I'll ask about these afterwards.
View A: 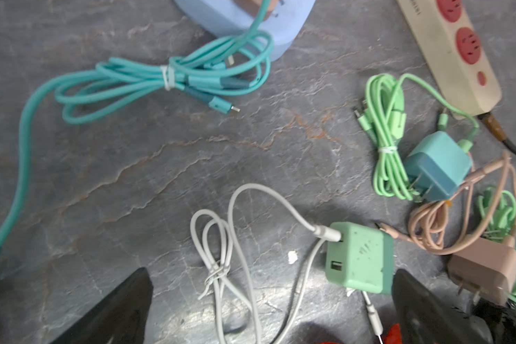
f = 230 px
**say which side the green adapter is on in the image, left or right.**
Right

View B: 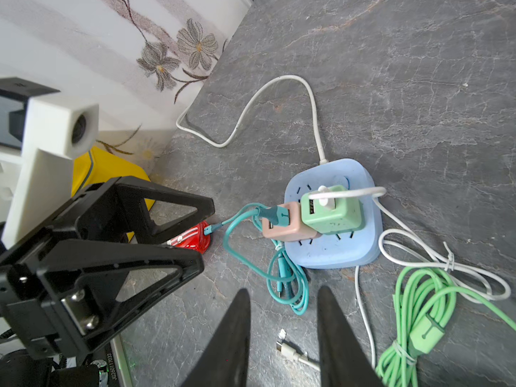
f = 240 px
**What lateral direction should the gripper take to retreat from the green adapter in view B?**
Left

